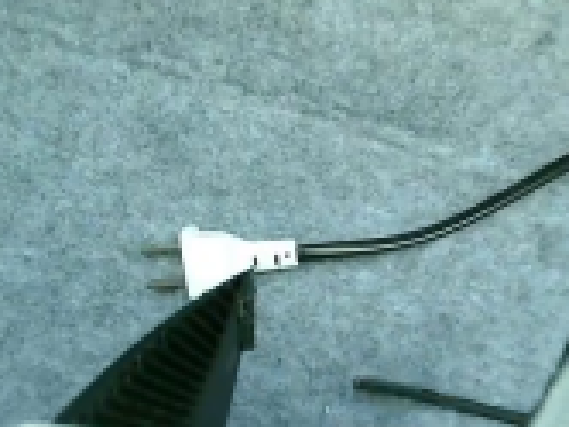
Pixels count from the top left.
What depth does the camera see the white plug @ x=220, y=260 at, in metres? 0.167 m
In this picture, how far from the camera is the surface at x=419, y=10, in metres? 0.154 m
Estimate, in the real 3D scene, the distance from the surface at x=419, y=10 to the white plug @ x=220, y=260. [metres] 0.101 m
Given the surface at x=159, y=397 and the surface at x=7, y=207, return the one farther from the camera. The surface at x=7, y=207
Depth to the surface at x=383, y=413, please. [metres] 0.188 m
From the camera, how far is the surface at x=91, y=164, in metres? 0.174 m
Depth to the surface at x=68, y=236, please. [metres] 0.181 m
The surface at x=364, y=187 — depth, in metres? 0.168 m
